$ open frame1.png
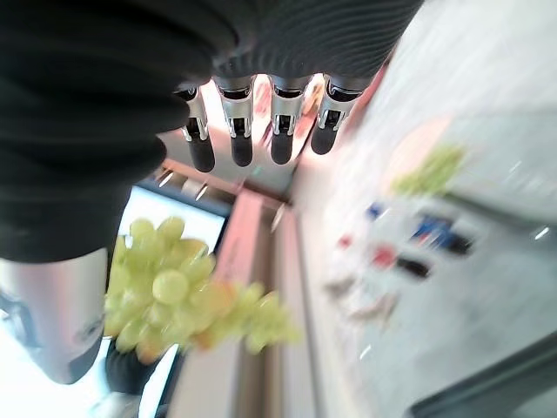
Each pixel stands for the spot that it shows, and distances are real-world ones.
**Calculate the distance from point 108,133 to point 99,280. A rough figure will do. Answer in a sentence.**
The distance of point 108,133 from point 99,280 is about 0.04 m.

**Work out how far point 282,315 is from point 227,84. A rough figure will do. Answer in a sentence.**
Point 282,315 and point 227,84 sit about 0.15 m from each other.

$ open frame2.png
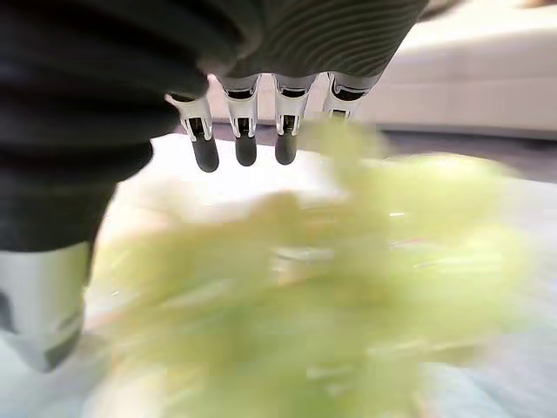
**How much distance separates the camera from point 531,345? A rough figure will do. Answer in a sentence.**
The camera sees point 531,345 at a depth of 0.12 m.

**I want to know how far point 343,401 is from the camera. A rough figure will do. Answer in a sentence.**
Point 343,401 lies at roughly 0.11 m from the camera.

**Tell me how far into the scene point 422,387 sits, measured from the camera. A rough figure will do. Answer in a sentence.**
The distance from the camera to point 422,387 is 0.11 m.

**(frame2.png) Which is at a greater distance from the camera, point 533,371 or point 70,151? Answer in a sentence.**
Measured from the camera, the farther of point 533,371 and point 70,151 is point 533,371.

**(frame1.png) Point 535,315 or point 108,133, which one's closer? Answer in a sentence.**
Point 108,133 and point 535,315 differ in depth, and the closer of them is point 108,133.

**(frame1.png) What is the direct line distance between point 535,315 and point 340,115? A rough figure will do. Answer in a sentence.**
The segment joining point 535,315 and point 340,115 has a length of 0.36 m.

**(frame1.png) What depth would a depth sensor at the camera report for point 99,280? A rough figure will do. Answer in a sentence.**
The depth of point 99,280 is 0.07 m.

